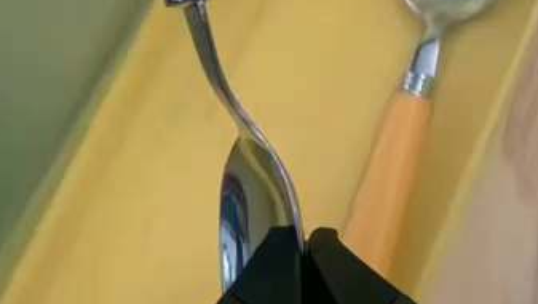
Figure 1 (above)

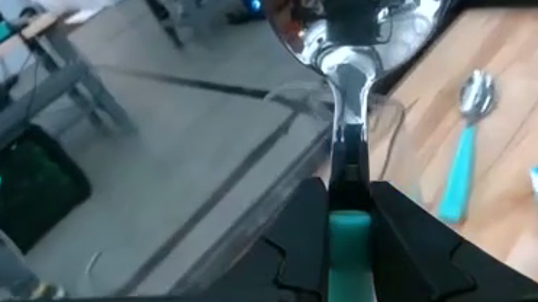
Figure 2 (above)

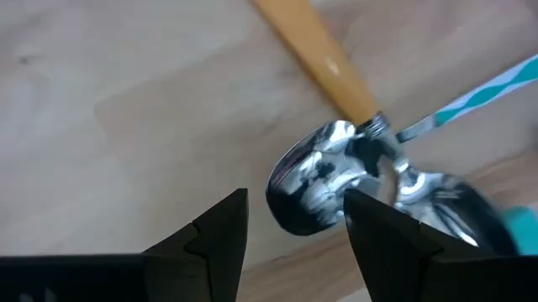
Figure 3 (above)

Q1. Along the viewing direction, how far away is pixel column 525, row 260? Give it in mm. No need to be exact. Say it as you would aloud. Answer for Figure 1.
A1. one hundred fifty millimetres

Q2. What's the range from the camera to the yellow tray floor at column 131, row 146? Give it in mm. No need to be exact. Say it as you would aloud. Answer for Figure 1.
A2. two hundred twelve millimetres

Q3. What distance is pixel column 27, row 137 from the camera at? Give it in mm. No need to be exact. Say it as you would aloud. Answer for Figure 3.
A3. one hundred seventeen millimetres

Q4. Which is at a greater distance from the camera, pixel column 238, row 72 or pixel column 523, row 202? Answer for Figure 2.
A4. pixel column 238, row 72

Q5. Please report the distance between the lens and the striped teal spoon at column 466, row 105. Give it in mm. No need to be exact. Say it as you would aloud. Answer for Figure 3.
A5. one hundred twenty millimetres

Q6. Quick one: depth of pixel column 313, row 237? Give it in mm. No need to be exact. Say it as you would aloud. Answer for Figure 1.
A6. one hundred millimetres

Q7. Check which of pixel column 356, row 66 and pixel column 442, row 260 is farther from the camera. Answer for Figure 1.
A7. pixel column 356, row 66

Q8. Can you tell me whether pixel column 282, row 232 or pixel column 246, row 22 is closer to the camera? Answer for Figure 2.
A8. pixel column 282, row 232

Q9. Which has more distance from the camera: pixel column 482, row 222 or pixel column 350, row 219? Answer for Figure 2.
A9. pixel column 482, row 222

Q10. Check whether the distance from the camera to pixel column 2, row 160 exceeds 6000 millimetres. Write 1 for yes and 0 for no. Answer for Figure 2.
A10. 0

